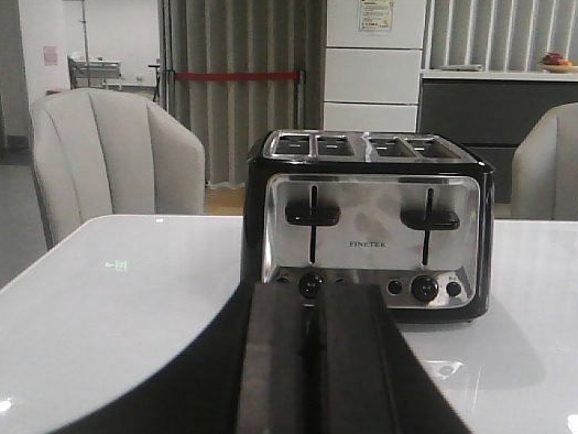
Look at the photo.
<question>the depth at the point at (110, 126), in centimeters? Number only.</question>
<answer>162.4</answer>
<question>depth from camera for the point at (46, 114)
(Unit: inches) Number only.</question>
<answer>57.5</answer>
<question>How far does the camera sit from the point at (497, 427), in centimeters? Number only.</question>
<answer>42.0</answer>
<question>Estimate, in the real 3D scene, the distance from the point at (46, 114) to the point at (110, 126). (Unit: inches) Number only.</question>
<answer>7.8</answer>
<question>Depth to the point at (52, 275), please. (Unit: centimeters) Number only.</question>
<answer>70.3</answer>
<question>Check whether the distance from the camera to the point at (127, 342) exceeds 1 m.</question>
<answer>Nope</answer>
